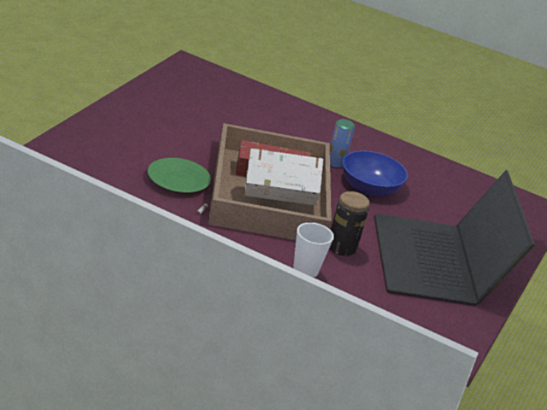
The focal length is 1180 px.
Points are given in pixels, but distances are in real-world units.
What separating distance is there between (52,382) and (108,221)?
54.8 cm

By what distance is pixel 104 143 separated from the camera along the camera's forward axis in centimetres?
320.7

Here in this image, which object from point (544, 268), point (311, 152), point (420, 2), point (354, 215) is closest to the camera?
point (354, 215)

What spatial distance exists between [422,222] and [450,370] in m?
0.778

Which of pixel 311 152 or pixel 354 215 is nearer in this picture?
pixel 354 215

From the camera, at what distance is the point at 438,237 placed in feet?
10.227

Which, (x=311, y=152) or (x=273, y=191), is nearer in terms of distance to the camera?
(x=273, y=191)

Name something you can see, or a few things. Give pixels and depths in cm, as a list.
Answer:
- can (340,142): 329.5 cm
- bowl (373,172): 333.5 cm

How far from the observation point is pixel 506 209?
299.2cm

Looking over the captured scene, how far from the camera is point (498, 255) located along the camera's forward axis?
291.6cm

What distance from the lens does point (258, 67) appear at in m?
5.624

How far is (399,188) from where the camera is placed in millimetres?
3233

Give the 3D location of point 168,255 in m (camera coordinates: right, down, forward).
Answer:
(-0.235, 0.114, 2.659)

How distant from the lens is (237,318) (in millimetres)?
2646

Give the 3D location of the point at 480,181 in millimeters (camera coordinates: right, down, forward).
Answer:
(603, -68, 3446)

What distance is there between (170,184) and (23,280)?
0.459 meters

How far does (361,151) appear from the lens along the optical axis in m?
3.324

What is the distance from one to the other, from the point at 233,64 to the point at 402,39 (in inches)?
43.49
